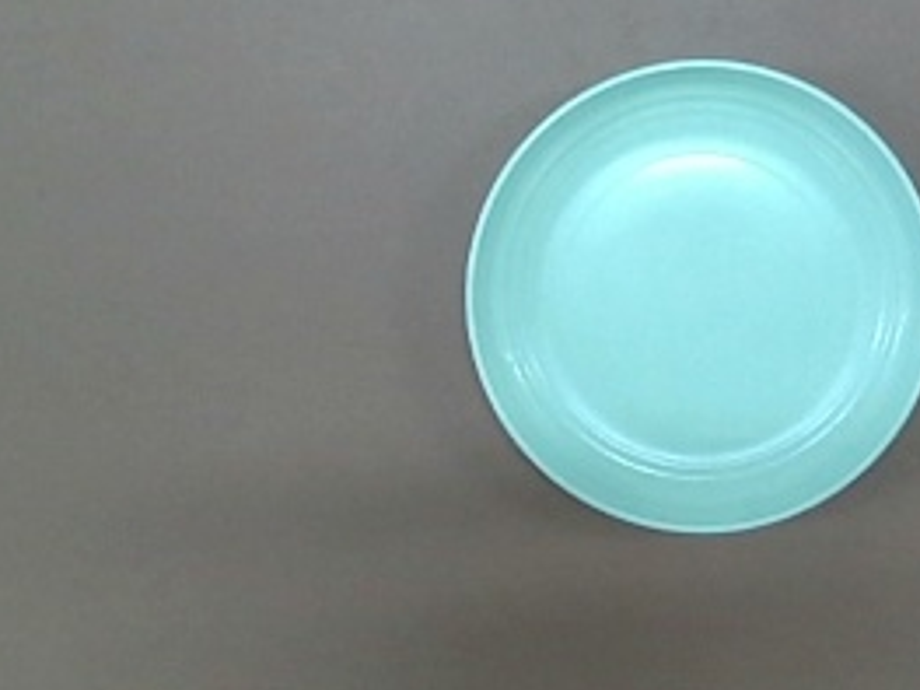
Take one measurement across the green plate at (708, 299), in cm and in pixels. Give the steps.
True size ≈ 19.7 cm
Edge pixels: (703, 61), (703, 530)
Size in the image = 530 - 61 = 469 px
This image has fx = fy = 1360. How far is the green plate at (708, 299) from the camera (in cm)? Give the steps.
Distance from the camera = focal length × true size / size in the image = 1360 × 19.7 / 469 = 57.1 cm
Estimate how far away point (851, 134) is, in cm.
56.1
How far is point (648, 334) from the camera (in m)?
0.585
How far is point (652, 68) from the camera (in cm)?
55.9
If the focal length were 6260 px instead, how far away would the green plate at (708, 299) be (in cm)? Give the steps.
Distance from the camera = focal length × true size / size in the image = 6260 × 19.7 / 469 = 262.9 cm
